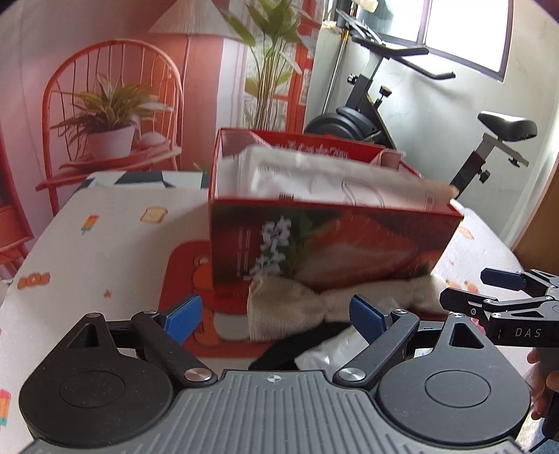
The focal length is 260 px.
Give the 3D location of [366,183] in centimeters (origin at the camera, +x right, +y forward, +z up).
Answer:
(9.3, 24.8, 5.4)

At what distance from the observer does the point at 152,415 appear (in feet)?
0.138

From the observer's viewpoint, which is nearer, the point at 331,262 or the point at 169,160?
the point at 331,262

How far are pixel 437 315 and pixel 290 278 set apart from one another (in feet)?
0.713

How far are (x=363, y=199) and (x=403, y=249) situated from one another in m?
0.089

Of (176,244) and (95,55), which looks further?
(95,55)

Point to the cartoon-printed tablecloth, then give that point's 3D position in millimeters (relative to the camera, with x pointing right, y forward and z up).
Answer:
(115, 237), at (-239, 339, -2)

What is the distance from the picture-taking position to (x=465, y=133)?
881 mm

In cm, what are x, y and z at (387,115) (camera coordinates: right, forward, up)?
(59.9, 118.6, 64.1)

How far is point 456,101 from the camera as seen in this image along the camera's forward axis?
2.823 ft

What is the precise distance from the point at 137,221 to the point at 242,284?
22.1cm

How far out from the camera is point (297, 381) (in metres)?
0.058

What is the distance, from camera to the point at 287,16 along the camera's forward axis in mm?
633

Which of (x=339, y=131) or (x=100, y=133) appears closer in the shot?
(x=100, y=133)

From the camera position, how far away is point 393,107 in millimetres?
1138

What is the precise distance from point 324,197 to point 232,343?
6.77 inches

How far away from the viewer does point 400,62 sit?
93.8 centimetres

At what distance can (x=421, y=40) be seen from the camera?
3.077ft
